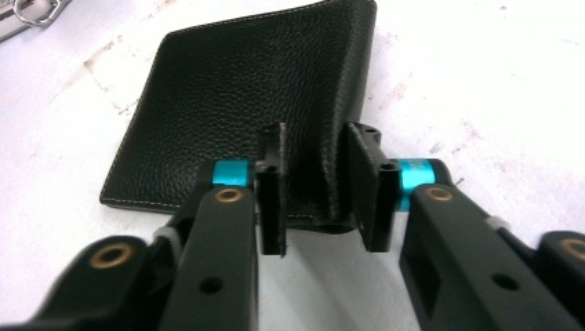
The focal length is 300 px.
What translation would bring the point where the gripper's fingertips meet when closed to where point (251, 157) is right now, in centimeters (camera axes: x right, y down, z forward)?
(-2.3, -0.9, -0.7)

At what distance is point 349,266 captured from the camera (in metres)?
0.10

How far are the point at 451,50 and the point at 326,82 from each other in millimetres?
66

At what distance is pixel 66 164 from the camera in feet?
0.52

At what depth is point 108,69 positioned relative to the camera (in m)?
0.18

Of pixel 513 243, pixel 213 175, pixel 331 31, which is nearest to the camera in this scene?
pixel 513 243

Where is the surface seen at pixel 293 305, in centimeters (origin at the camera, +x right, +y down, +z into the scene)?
(0.0, 4.7, 10.1)

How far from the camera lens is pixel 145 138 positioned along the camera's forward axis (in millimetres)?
139

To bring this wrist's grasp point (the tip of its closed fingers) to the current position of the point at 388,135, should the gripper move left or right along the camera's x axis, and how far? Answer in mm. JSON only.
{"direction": "right", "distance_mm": 29}

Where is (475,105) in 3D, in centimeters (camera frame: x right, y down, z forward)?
(7.1, -2.3, 11.6)

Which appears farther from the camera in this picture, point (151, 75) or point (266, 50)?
point (151, 75)

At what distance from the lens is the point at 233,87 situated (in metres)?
0.12

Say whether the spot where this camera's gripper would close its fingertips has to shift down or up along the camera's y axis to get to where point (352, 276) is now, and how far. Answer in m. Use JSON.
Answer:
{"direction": "down", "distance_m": 0.031}

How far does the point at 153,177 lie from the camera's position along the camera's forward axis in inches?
4.97

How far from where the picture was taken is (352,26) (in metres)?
0.11

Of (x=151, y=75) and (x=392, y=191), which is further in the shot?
(x=151, y=75)

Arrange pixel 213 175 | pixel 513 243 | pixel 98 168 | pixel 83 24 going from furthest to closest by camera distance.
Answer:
pixel 83 24, pixel 98 168, pixel 213 175, pixel 513 243

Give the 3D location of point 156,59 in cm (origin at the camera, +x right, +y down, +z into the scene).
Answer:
(-7.3, -5.7, 16.1)

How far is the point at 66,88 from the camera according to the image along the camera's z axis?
188 millimetres

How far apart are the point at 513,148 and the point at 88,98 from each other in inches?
8.43

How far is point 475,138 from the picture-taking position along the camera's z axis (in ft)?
0.36

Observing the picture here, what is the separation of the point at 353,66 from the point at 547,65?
0.08 meters

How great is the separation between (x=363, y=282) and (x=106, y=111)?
0.528 feet

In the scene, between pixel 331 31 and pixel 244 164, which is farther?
pixel 331 31

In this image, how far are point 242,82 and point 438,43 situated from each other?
0.09 m

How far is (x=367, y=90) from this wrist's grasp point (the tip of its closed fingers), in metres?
0.05

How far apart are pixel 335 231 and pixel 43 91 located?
0.21 metres
